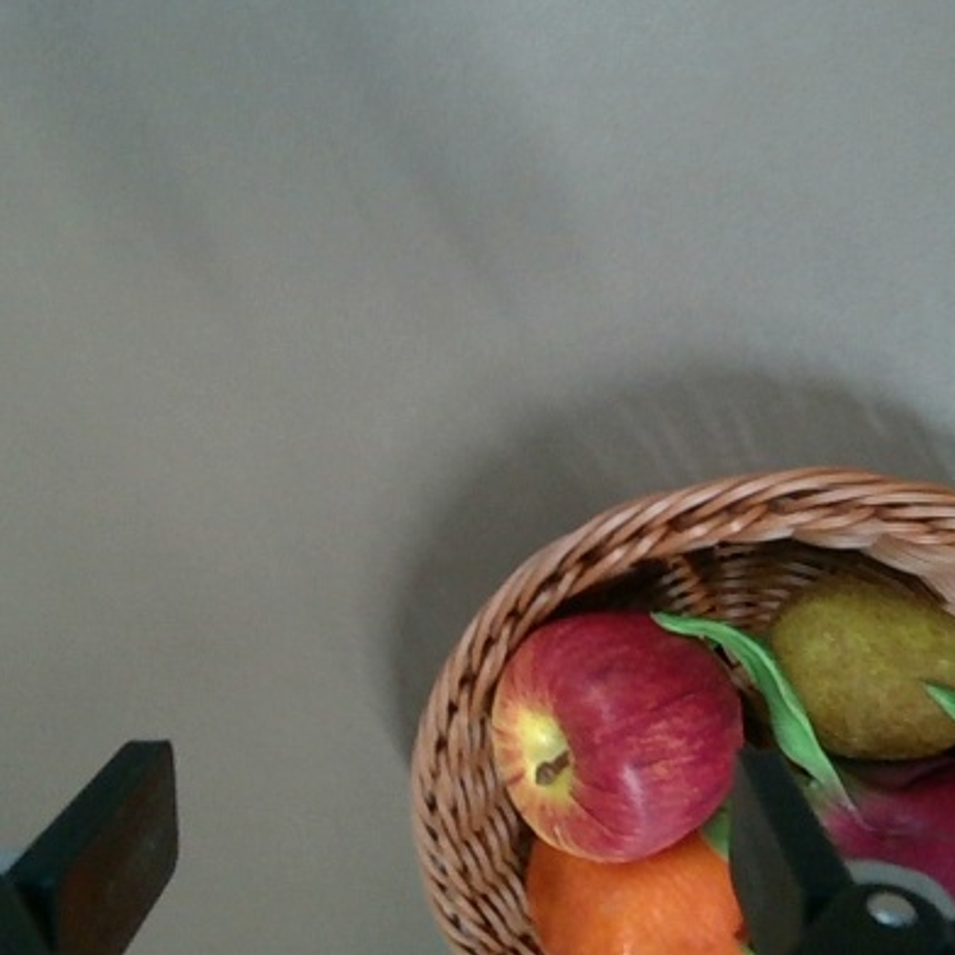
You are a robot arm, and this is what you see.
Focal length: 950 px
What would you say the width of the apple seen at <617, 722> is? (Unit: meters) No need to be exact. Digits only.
0.07
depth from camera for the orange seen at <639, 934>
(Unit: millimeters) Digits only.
286
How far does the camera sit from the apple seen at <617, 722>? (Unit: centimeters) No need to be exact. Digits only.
25
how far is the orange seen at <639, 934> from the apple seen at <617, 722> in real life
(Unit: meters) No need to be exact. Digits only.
0.08
